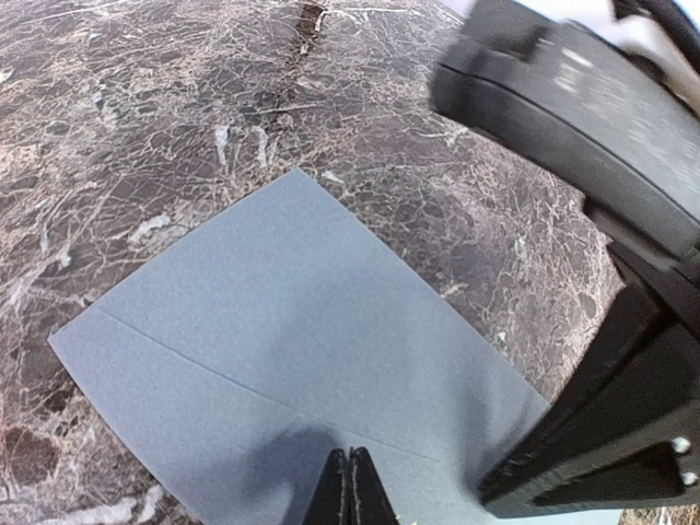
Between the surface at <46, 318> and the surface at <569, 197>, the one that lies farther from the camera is the surface at <569, 197>.
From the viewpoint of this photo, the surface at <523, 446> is 0.091 m away.
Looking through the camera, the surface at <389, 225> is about 0.149 m away.
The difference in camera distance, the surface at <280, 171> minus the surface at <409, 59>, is -0.095 m.
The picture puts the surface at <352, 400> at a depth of 0.108 m.
